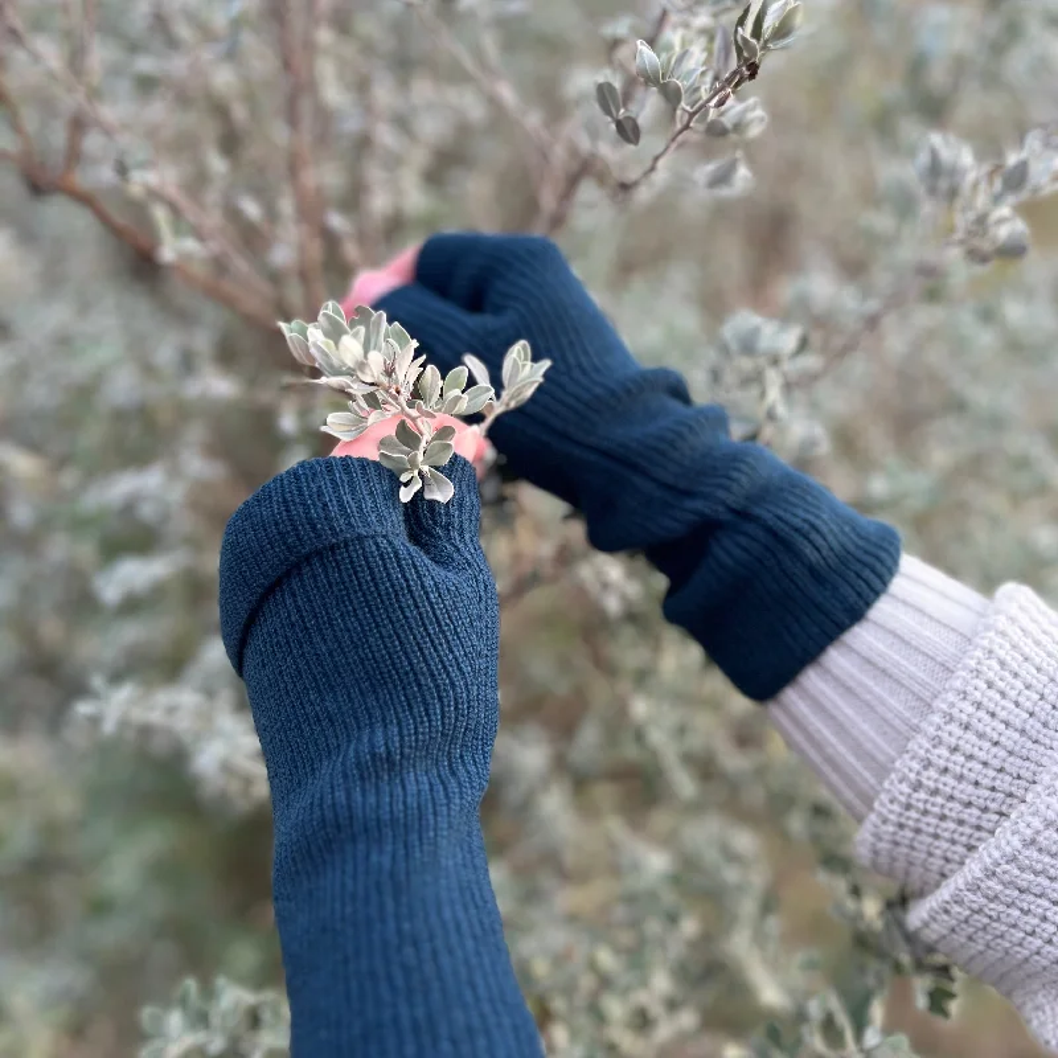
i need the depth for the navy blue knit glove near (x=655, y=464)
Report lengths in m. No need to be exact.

0.51 m

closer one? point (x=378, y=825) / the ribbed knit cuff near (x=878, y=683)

point (x=378, y=825)

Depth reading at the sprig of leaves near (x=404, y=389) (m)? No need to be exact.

0.45 m

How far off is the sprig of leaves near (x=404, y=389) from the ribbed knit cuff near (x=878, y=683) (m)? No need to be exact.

0.20 m

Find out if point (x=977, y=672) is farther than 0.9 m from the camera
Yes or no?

no

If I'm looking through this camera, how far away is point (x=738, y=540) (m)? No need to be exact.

0.50 m

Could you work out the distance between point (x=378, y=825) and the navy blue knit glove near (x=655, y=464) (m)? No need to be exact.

0.17 m

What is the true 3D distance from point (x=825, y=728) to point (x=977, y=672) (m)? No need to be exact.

0.06 m

